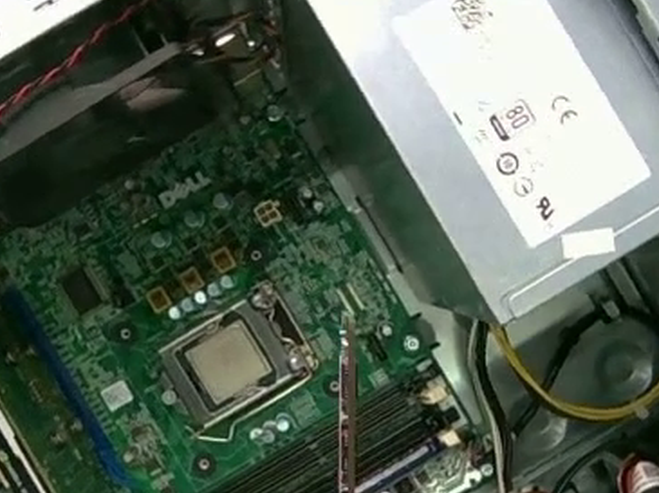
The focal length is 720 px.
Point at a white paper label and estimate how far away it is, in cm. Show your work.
Pixel: (522, 83)
Edges: (461, 137), (584, 61)
Span in the image = √((584 - 461)² + (137 - 61)²) = 145 px
Physical span ≈ 4.3 cm
Distance = focal length · physical span / span in the image = 720 · 4.3 / 145 = 21.4 cm
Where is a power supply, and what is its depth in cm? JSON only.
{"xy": [361, 31], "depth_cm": 21.1}
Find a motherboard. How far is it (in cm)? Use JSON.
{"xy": [87, 286], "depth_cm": 35.0}
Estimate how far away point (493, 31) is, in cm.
21.1
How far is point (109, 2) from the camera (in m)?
0.202
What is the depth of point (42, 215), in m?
0.290
